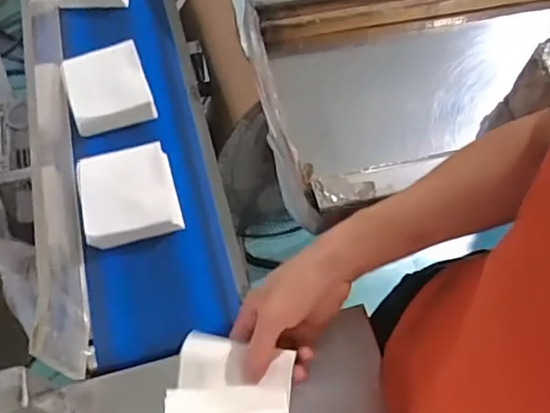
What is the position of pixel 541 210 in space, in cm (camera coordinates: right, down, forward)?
(14.1, 0.2, 29.1)

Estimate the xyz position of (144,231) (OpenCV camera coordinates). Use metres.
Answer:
(-0.135, 0.025, 0.569)

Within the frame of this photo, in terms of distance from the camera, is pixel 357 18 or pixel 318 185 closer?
pixel 318 185

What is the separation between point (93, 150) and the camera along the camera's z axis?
2.128 feet

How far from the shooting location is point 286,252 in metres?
1.484

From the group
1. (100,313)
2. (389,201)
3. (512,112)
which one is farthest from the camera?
(512,112)

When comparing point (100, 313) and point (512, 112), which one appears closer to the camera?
point (100, 313)

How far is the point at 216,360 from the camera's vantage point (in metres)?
0.461

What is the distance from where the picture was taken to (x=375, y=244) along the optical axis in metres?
0.466

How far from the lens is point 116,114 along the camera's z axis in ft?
2.075

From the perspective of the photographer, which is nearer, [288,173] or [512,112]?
[288,173]

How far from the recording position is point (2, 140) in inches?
29.44

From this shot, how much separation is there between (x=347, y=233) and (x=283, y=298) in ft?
0.257

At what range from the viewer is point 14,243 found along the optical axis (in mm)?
620

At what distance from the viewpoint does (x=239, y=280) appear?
1.956 feet

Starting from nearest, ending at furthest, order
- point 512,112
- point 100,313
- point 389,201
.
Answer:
point 389,201 < point 100,313 < point 512,112

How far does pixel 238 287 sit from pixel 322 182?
6.14 inches

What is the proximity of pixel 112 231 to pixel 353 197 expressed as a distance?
0.804 feet

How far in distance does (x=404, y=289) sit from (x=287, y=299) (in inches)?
8.58

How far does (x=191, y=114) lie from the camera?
68.3cm

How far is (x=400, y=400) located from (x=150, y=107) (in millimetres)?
419

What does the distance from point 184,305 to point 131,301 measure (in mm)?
54

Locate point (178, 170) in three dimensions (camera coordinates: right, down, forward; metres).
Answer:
(-0.113, -0.042, 0.639)
